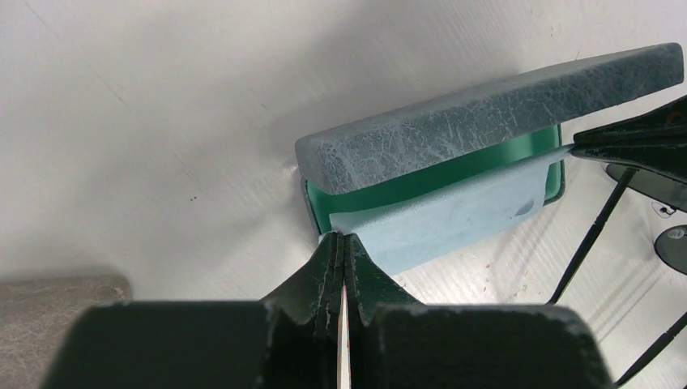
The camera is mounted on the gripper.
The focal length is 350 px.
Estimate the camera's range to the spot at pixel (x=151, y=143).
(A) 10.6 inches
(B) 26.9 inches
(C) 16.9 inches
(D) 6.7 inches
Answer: (D)
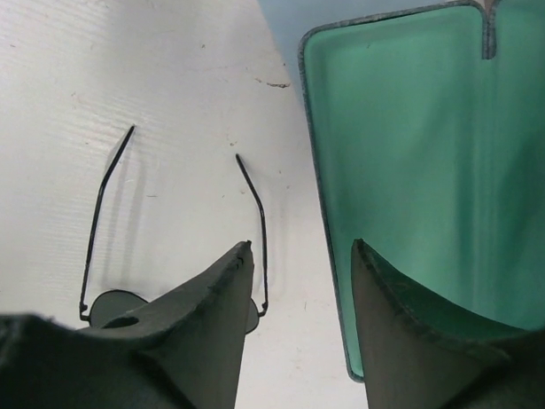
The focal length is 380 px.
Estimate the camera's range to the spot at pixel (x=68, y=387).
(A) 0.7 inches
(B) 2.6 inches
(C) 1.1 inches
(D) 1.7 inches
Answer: (D)
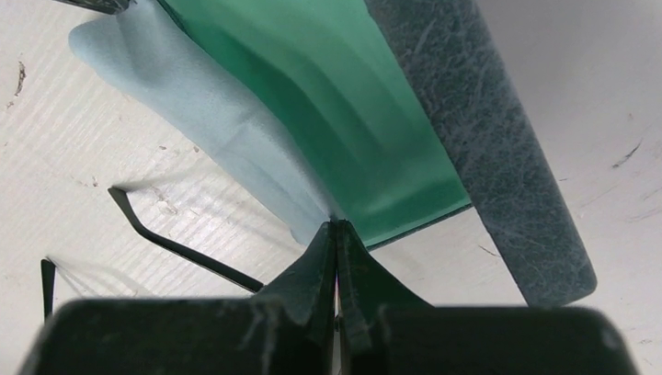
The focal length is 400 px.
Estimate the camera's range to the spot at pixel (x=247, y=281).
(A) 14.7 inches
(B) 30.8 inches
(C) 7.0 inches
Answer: (C)
